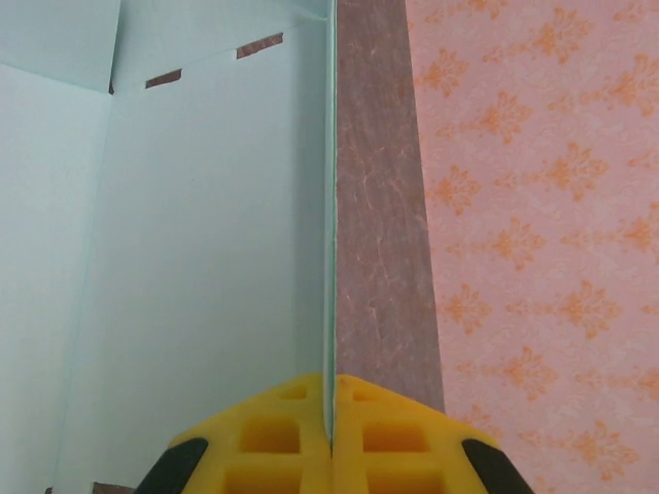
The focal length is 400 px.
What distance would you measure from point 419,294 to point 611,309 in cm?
18.9

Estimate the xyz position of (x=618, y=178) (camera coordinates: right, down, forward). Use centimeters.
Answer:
(28.0, -6.4, 39.2)

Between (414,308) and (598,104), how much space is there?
10.96 inches

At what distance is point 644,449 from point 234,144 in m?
0.473

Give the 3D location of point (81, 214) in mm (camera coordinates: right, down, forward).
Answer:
(-114, -13, 181)

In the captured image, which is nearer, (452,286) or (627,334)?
(627,334)

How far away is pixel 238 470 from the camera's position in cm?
5.8

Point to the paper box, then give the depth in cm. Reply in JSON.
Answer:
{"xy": [206, 257], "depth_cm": 15.4}

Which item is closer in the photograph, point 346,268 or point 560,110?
point 346,268

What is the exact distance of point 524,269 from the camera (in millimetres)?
441

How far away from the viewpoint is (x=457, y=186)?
478 millimetres

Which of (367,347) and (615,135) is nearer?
(367,347)

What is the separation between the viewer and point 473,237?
470 mm

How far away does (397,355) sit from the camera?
0.398 metres

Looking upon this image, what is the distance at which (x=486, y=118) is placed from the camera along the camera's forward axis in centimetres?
45.9

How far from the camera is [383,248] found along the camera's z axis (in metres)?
0.392

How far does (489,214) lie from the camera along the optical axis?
45.9cm

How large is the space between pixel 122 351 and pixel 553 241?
0.414 meters
